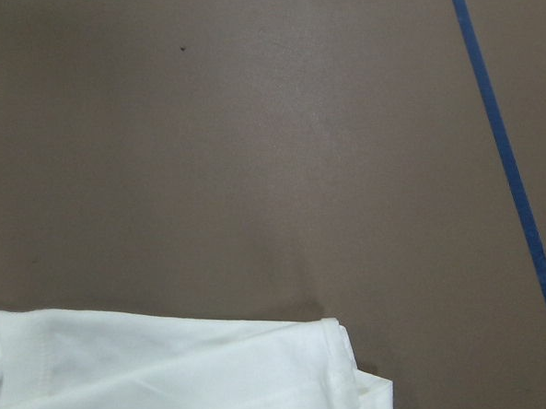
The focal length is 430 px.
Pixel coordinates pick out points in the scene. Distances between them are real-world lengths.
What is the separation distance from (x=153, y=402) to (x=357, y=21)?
29.8 centimetres

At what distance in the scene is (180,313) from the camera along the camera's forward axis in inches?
10.39

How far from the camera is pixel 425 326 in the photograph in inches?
10.66

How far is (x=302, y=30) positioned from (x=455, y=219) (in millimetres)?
175

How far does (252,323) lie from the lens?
264 mm

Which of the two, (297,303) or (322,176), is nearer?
(297,303)

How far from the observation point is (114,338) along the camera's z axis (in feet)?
0.843

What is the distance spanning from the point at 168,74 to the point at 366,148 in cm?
15.0

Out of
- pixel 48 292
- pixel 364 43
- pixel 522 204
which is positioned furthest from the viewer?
pixel 364 43

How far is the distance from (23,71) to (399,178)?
0.272 metres

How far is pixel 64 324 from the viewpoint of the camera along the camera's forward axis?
25.7 cm

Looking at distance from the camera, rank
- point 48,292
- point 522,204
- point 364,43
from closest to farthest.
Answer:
point 48,292, point 522,204, point 364,43

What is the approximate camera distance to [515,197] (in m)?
0.295

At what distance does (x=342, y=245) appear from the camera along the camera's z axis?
28.1cm

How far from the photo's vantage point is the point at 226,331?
26.2 centimetres

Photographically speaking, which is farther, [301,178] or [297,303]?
[301,178]

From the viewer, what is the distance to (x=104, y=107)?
0.965ft

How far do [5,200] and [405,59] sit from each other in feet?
0.966

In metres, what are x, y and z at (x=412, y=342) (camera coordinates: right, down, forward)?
(0.087, 0.087, 0.268)

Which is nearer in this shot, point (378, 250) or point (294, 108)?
point (378, 250)

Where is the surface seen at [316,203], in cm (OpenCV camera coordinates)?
(2.9, -0.1, 28.7)

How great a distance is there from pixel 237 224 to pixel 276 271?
4.0 centimetres

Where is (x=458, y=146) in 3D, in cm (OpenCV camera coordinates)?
(13.1, -4.1, 30.3)
